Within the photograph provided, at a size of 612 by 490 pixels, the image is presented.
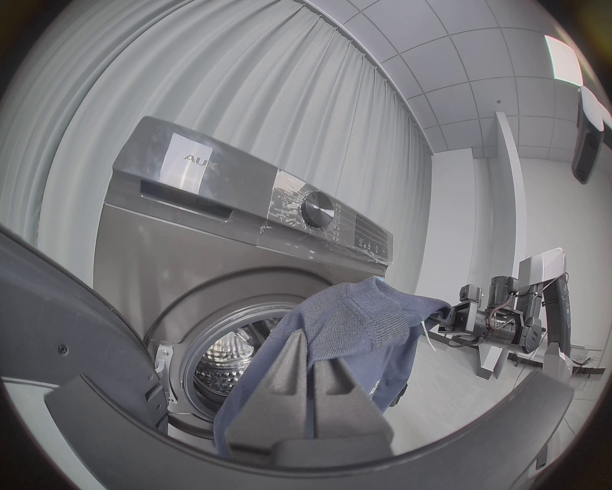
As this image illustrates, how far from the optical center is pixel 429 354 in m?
1.28

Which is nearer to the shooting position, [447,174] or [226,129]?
[226,129]

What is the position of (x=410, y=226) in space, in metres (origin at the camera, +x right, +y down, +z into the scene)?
(1.194, -0.206, 1.703)

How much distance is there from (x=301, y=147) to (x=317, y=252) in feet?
2.62

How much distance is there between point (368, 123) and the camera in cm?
117.8

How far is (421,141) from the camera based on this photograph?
1.96 meters

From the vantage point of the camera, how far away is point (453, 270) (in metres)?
1.74

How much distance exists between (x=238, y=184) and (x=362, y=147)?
1.28 m

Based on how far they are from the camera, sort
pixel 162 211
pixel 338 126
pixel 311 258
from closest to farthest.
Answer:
pixel 162 211, pixel 311 258, pixel 338 126

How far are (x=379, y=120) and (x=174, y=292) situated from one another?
1.88 m

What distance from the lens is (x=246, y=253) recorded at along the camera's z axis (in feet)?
0.72

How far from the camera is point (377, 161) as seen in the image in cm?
126.0

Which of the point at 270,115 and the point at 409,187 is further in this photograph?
the point at 409,187

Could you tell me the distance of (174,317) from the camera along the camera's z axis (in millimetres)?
180

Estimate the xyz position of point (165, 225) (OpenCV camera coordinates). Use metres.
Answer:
(-0.168, -0.023, 0.161)

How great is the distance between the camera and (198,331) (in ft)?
0.65

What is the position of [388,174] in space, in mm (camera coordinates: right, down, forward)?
(765, -646, 1370)

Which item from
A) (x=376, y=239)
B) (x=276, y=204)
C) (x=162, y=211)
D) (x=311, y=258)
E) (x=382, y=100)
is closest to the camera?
(x=162, y=211)

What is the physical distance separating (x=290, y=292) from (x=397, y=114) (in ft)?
7.65

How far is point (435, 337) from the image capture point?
5.445 feet

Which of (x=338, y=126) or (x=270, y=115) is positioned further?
(x=338, y=126)

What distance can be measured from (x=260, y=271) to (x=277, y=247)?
0.04 m

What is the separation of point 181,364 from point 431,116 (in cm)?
313.4
